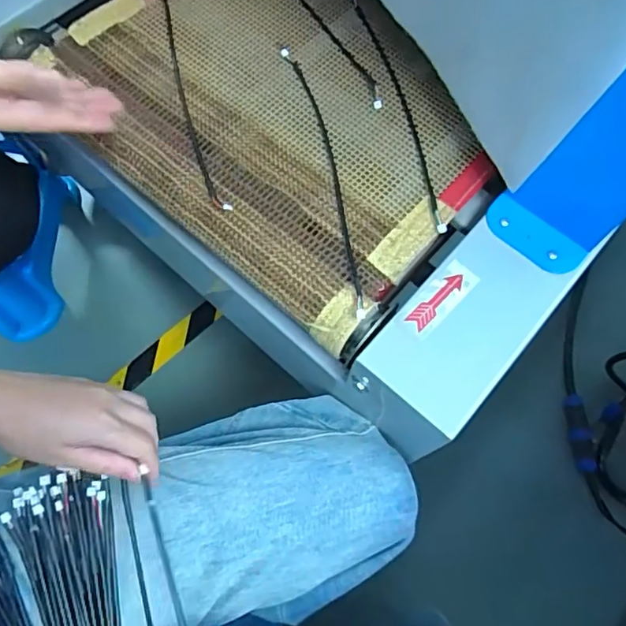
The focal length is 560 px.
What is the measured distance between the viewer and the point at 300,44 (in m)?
0.52

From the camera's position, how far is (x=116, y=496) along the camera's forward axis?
405 mm

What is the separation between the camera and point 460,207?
1.525 ft

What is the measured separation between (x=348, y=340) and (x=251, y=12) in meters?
0.35

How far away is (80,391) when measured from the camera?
0.37 metres

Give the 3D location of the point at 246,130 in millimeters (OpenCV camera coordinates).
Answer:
(-58, -160, 478)

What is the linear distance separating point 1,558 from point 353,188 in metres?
0.38

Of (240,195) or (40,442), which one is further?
(240,195)

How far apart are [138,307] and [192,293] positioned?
0.359 feet

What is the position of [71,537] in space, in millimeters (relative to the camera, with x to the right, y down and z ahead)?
(-170, 157, 390)

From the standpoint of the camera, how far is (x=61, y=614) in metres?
0.38

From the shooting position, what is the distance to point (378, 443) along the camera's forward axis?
18.39 inches

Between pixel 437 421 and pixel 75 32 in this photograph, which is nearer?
pixel 437 421

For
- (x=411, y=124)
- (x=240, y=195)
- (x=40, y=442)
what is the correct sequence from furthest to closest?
(x=411, y=124) → (x=240, y=195) → (x=40, y=442)

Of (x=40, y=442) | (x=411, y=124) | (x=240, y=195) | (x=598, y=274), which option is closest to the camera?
(x=40, y=442)

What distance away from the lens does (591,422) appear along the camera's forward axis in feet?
3.39

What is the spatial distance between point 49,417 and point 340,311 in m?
0.21

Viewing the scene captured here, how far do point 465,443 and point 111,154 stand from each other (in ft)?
2.29

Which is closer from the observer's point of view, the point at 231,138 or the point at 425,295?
the point at 425,295

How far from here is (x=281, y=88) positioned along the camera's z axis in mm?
498

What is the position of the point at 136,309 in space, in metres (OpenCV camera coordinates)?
(-0.335, -0.007, 1.044)

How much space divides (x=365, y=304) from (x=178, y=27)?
0.33 meters

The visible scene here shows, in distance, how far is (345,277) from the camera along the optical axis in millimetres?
432
